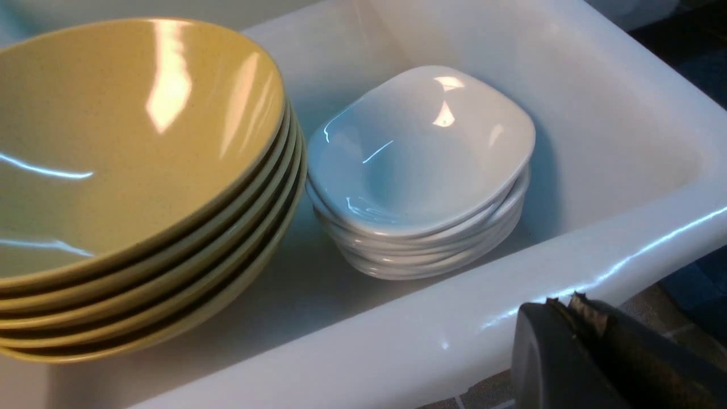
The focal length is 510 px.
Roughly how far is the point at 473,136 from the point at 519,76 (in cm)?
4.3

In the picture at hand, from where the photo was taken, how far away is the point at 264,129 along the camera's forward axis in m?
0.267

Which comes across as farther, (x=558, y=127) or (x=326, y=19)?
(x=326, y=19)

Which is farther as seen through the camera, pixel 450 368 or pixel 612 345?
pixel 450 368

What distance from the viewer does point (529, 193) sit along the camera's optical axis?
333 millimetres

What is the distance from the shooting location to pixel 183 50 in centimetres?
32.2

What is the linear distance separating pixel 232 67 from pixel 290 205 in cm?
9.9

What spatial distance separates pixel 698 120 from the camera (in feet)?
0.623

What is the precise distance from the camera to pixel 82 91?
1.066 feet

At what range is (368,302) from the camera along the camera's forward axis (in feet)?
1.116

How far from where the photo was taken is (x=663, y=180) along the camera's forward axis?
0.695ft

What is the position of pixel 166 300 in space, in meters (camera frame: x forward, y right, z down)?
(0.229, -0.089, 0.040)

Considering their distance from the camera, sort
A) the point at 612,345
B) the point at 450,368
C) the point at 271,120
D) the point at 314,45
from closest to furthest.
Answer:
the point at 612,345 → the point at 450,368 → the point at 271,120 → the point at 314,45

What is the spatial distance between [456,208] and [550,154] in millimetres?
65

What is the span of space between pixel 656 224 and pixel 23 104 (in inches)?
13.29

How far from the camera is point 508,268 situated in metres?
0.165

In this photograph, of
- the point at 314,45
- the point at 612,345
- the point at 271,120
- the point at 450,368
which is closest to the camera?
the point at 612,345

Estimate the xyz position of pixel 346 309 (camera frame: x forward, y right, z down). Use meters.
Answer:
(0.341, -0.013, 0.066)

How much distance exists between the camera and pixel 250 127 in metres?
0.286

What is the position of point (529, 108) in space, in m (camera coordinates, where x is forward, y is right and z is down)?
(0.301, 0.096, -0.060)

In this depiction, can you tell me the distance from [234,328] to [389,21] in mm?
323

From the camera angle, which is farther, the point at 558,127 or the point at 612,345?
the point at 558,127

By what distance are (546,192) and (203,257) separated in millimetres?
203
